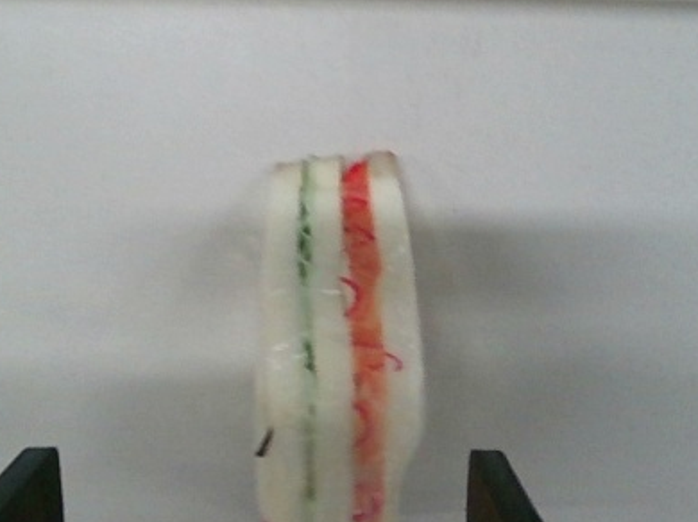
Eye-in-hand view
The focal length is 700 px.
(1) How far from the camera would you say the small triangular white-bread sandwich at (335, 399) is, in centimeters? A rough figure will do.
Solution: 22 centimeters
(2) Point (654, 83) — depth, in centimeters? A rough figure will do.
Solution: 27 centimeters
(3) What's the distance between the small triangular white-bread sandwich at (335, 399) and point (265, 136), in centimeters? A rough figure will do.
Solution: 10 centimeters
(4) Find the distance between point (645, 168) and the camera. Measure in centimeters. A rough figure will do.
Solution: 27 centimeters
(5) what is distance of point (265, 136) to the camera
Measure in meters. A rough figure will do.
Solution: 0.26 meters
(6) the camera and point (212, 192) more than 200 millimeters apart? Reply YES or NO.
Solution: YES
